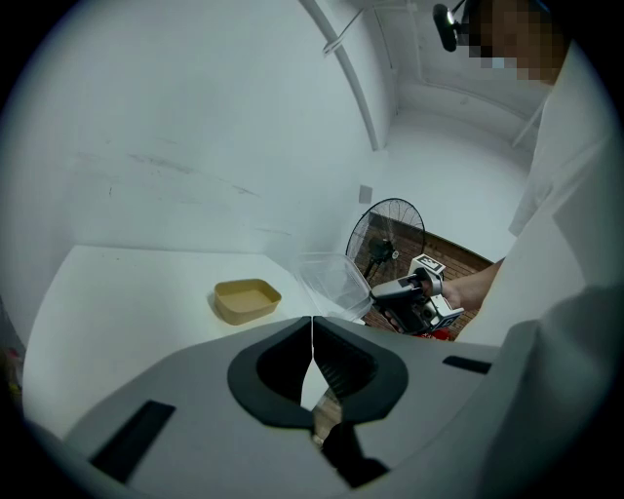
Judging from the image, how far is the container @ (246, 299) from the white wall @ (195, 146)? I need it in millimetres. ~523 mm
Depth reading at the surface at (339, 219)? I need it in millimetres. ~1385 mm
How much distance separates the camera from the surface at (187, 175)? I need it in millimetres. ~376 mm
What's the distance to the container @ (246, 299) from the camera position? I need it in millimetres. ~370 mm
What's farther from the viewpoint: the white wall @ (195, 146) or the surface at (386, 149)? The surface at (386, 149)
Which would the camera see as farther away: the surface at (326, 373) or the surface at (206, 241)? The surface at (206, 241)
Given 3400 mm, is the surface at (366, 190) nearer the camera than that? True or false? True
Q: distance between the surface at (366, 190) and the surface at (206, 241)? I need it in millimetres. ~1616 mm
